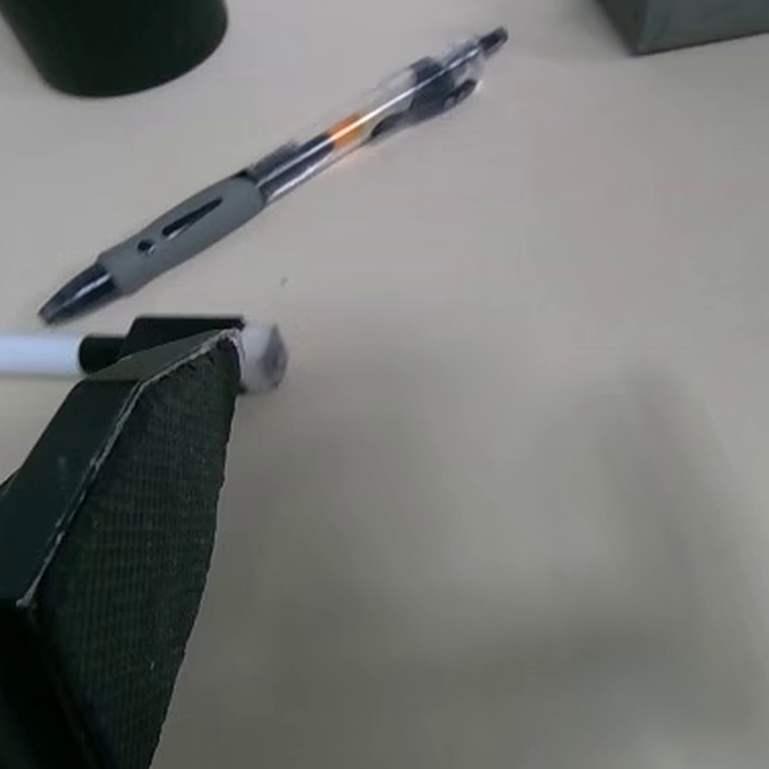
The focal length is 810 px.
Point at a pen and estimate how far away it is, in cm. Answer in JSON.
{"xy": [426, 88], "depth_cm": 22.8}
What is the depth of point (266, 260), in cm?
20.3
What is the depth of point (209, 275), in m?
0.20
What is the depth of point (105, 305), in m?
0.20
